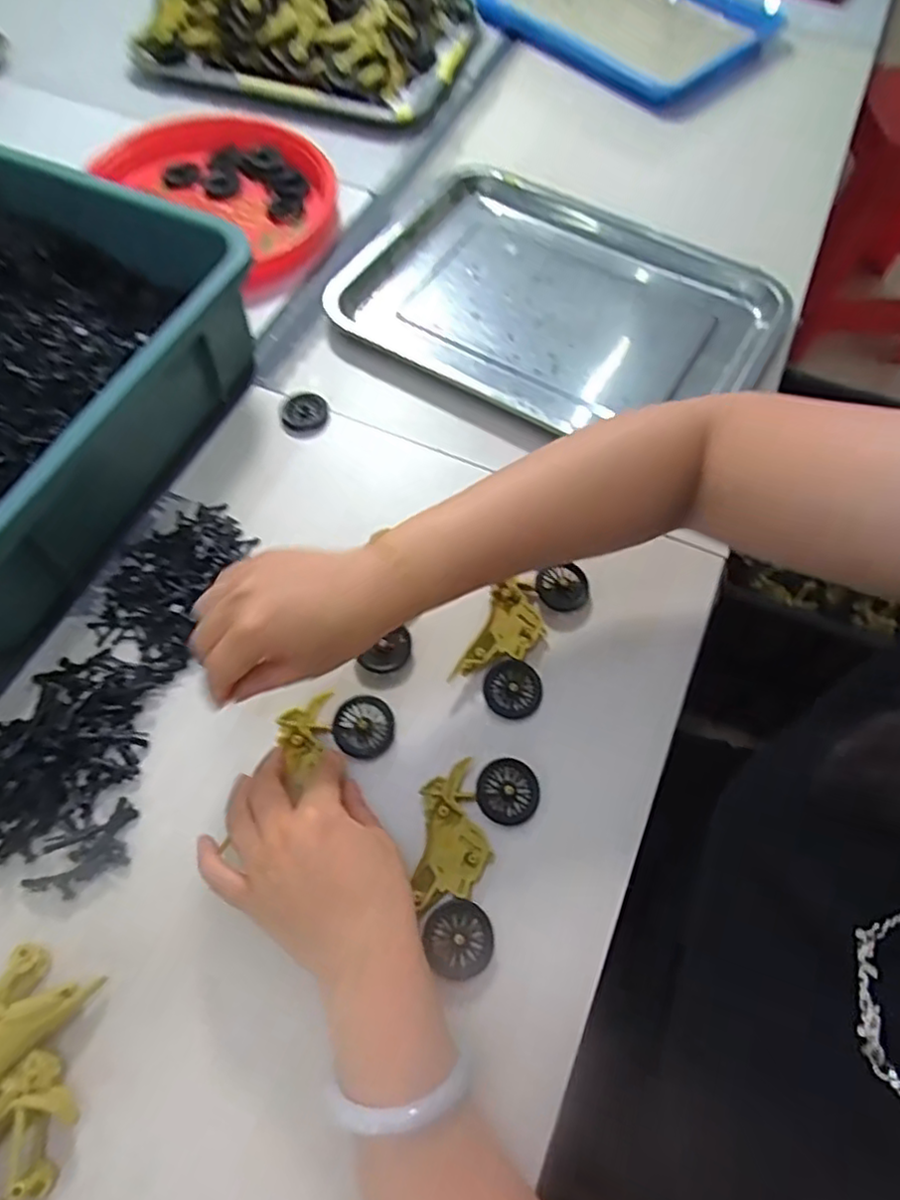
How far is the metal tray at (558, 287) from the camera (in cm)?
58.6
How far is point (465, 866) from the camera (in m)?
0.368
